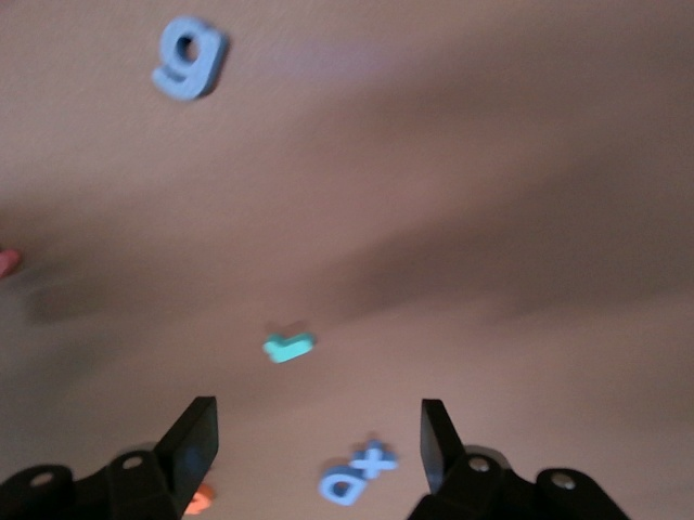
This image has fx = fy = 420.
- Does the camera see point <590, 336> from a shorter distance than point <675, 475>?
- Yes.
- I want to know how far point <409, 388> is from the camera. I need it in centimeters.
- 26.1 cm.
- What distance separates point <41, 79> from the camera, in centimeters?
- 19.5 cm.
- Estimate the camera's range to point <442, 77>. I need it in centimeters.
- 18.5 cm.
